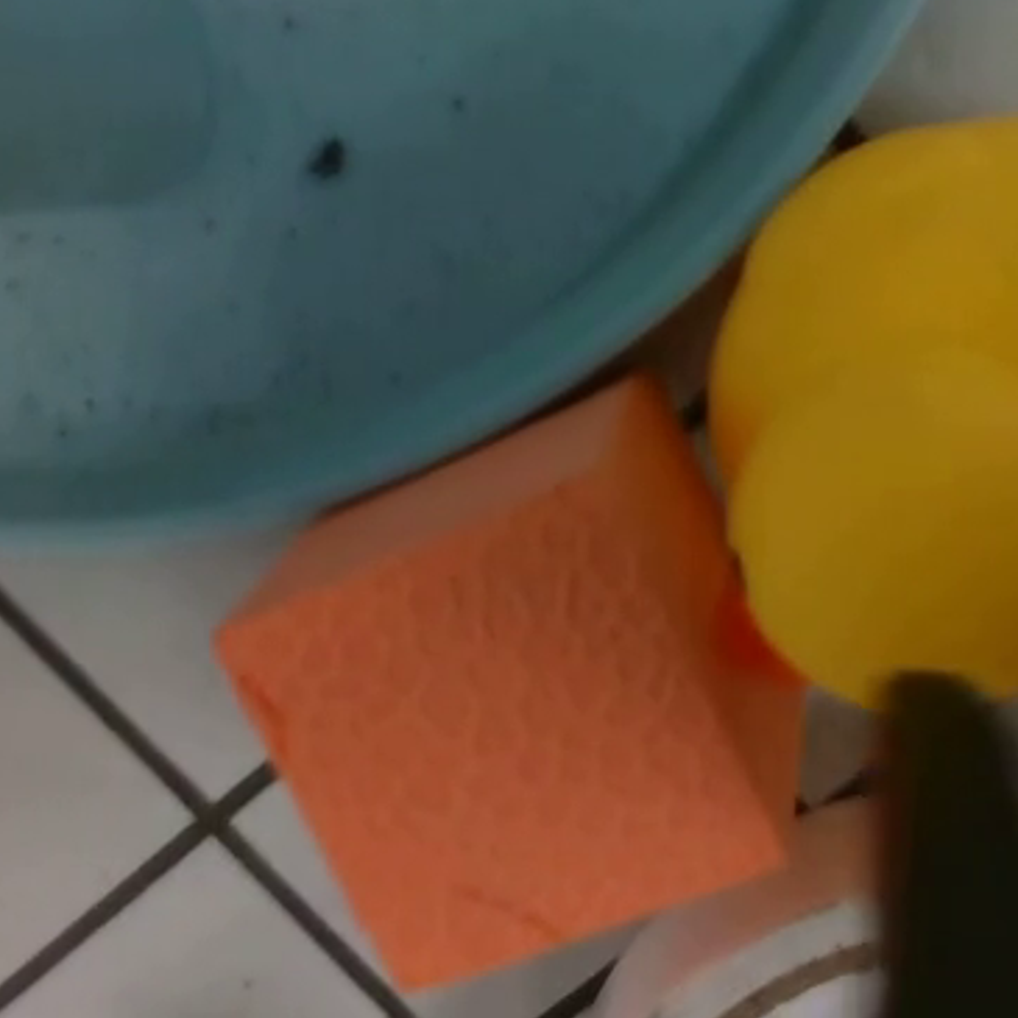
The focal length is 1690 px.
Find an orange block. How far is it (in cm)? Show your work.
Pixel: (511, 720)
Edges: (420, 477), (628, 925)
Apparent span = √((628 − 420)² + (925 − 477)²) = 494 px
Physical span ≈ 4.4 cm
Depth = focal length × physical span / apparent span = 1690 × 4.4 / 494 = 15.1 cm
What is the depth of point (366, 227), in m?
0.172
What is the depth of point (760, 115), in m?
0.162
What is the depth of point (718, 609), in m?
0.152
